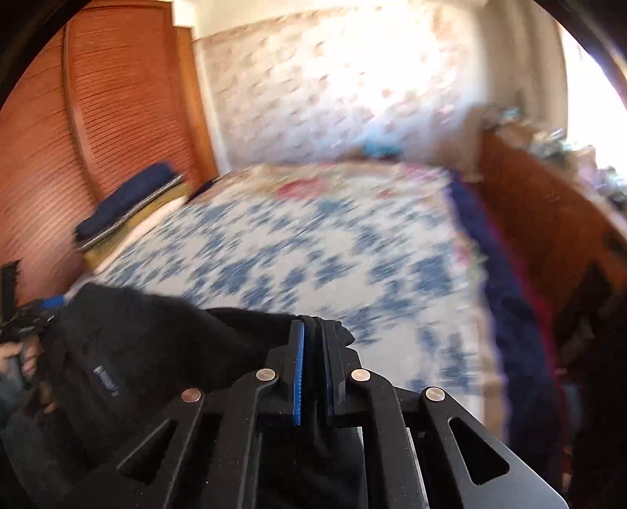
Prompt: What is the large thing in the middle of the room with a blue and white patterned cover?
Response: It is a bed.

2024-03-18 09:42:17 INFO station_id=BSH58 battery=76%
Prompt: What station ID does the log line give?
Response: The log line gives the station ID as BSH58.

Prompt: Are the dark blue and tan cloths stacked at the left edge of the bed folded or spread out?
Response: Folded in a stack.

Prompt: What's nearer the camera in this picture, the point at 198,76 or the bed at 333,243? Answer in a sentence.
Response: Of the bed at 333,243 and the point at 198,76, the one nearer the lens is the bed at 333,243.

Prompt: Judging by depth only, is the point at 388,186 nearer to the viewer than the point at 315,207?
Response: No.

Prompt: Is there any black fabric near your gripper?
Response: Yes, there is.

